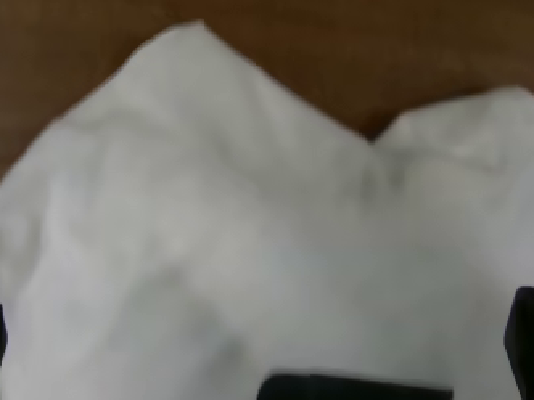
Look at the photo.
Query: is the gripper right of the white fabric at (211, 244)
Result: Yes.
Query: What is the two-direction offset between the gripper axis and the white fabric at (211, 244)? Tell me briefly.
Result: You'd move 1.8 cm left and 6.1 cm down.
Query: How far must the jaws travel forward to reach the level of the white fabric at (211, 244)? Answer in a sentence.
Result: The fingertips would draw even with the white fabric at (211, 244) after a forward move of 9.5 cm.
